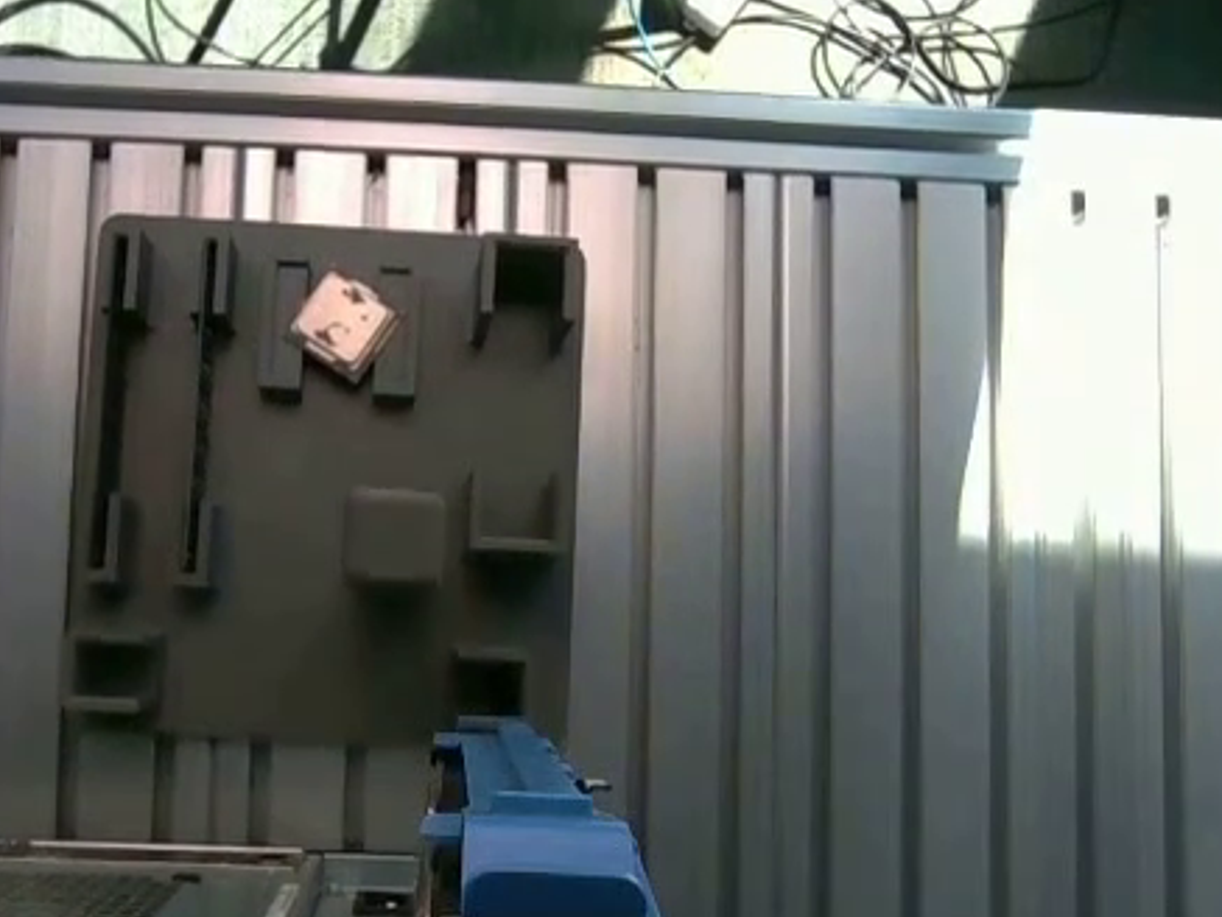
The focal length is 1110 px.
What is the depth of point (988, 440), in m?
0.490
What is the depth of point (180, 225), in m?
0.466
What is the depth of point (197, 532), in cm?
45.0
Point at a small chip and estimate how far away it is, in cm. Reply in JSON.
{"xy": [342, 328], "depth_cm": 45.7}
